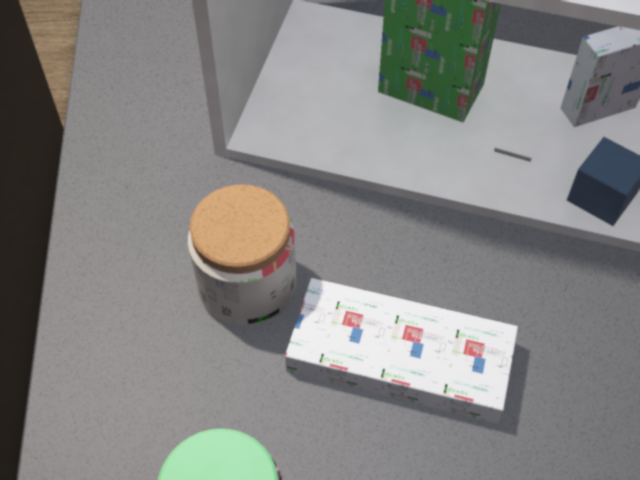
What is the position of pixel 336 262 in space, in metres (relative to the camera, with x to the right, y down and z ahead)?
(0.015, 0.020, 0.826)

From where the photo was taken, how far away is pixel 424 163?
87.4 cm

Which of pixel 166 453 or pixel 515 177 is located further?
pixel 515 177

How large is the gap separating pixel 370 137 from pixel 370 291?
0.167m

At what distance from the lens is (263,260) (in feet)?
2.347

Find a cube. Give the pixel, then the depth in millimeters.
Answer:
(606, 181), 801 millimeters

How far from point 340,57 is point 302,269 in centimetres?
25.5

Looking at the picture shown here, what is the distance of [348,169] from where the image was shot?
0.870 meters

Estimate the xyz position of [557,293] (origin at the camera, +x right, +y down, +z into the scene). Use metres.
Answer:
(0.209, 0.047, 0.808)

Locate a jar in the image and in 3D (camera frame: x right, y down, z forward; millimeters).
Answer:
(243,254), at (-60, 11, 716)

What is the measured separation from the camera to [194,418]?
0.742 m

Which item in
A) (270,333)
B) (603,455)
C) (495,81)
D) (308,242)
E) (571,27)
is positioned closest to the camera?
(603,455)

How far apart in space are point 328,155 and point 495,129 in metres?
0.166

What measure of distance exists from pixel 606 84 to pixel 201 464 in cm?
52.8

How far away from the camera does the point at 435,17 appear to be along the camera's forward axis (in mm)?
814

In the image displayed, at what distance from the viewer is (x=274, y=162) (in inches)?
34.64

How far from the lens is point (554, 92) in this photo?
0.925m

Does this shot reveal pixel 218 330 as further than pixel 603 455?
Yes

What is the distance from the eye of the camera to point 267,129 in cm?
89.8
